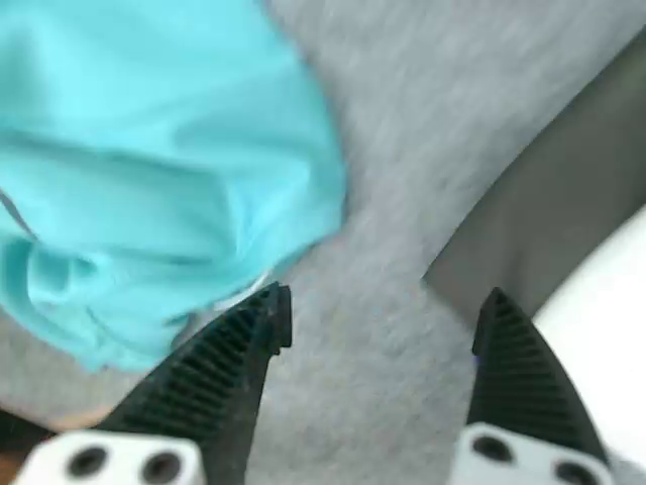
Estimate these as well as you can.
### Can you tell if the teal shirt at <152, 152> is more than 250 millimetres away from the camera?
no

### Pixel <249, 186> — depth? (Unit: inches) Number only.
7.7

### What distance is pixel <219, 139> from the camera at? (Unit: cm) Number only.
18.6

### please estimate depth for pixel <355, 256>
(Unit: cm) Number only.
20.8

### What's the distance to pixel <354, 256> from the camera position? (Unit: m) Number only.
0.208

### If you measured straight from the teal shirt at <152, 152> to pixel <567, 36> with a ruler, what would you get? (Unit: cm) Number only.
16.2

